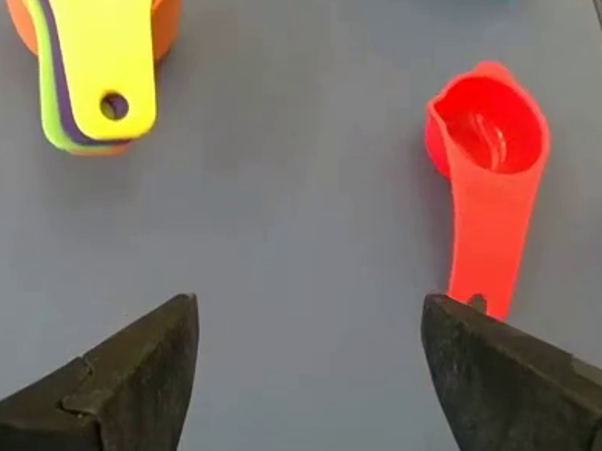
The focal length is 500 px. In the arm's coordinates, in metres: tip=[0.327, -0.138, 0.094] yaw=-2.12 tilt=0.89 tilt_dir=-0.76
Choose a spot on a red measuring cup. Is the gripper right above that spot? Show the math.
Red measuring cup: at (486, 121)
Going straight down, the gripper lands at: (226, 402)
Offset right in the picture ≈ 0.133 m
Offset up in the picture ≈ 0.149 m
Picture right, in the arm's axes = (cos(yaw), sin(yaw)) = (cos(-2.12), sin(-2.12)) = (-0.522, -0.853)
Picture up, in the arm's axes = (-sin(yaw), cos(yaw)) = (0.853, -0.522)
Move = offset right × picture right + offset up × picture up = 0.133 × (-0.522, -0.853) + 0.149 × (0.853, -0.522) = (0.058, -0.191) m
Target = tip + move = (0.327, -0.138) + (0.058, -0.191) = (0.385, -0.329) m
Distance to move = √(0.058² + (-0.191)²) = 0.200 m
Lined up (within 0.02 m)? 0.200 ≥ 0.02, so no
